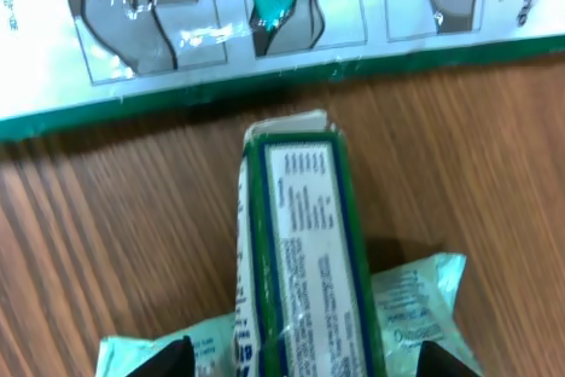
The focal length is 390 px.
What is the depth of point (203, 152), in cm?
13.1
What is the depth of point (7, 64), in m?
0.104
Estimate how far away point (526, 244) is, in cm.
16.3
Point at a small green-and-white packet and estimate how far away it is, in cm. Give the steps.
Location: (303, 278)
Edge pixels: (236, 290), (368, 270)
Size in the image = √((368 − 236)² + (290 − 270)²) = 134 px
Real size ≈ 3.3 cm
Distance from the camera = focal length × real size ÷ size in the image = 390 × 3.3 ÷ 134 = 9.6 cm
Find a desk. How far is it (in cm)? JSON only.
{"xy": [551, 243], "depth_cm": 16.6}
